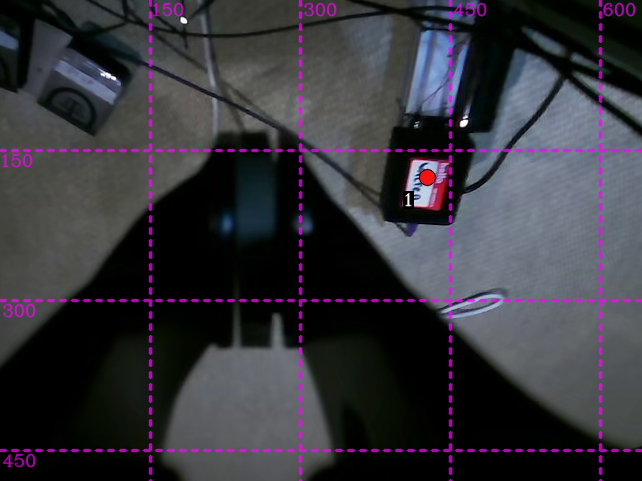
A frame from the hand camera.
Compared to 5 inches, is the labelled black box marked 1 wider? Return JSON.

{"estimate": false}

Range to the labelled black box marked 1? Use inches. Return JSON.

{"estimate_in": 22.8}

